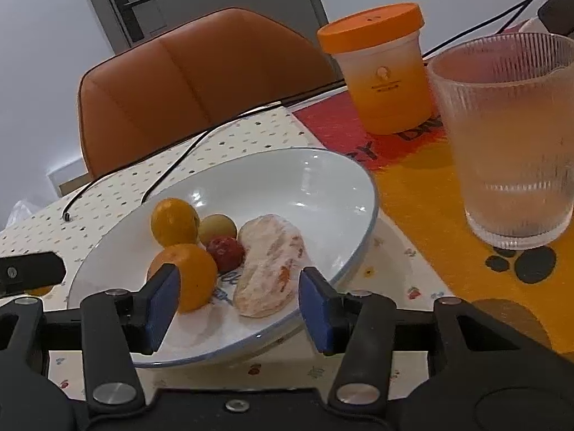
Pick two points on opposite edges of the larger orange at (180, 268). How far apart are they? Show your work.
Real size ≈ 4.0 cm
Opposite edges: (163, 250), (209, 299)
Size in pixels = √((209 − 163)² + (299 − 250)²) = 67 px
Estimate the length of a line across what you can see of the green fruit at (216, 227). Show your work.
Real size ≈ 2.6 cm
Opposite edges: (198, 233), (234, 223)
Size in pixels = √((234 − 198)² + (233 − 223)²) = 37 px
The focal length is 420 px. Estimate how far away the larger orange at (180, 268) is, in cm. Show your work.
Depth = focal length × real size / size in pixels = 420 × 4.0 / 67 = 25.1 cm
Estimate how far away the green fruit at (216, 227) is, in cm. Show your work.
Depth = focal length × real size / size in pixels = 420 × 2.6 / 37 = 29.5 cm
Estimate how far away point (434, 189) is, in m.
0.27
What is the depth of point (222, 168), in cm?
34.3
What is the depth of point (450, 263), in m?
0.20
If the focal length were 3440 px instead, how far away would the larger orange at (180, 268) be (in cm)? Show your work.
Depth = focal length × real size / size in pixels = 3440 × 4.0 / 67 = 205.4 cm
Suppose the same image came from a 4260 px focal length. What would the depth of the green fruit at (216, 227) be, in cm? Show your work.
Depth = focal length × real size / size in pixels = 4260 × 2.6 / 37 = 299.4 cm
